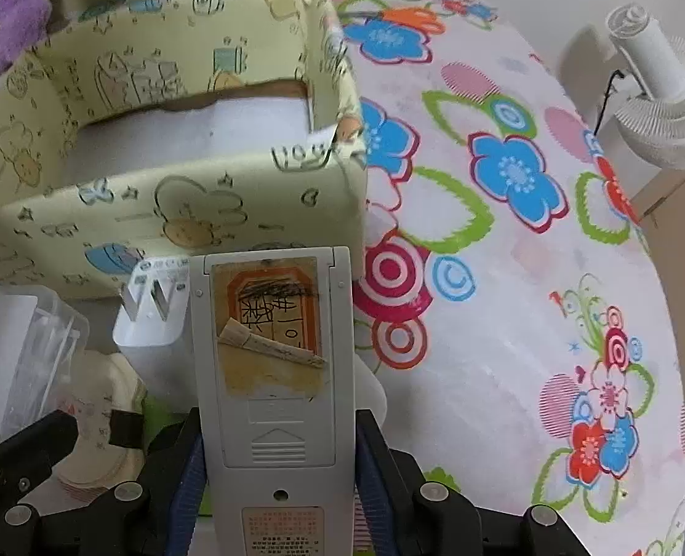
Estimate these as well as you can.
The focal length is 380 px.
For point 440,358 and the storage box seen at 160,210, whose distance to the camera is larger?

Point 440,358 lies farther out.

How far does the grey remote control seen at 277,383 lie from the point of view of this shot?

Around 95 millimeters.

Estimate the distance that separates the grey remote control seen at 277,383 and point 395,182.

Just about 168 millimeters.

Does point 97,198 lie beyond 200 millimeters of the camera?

no

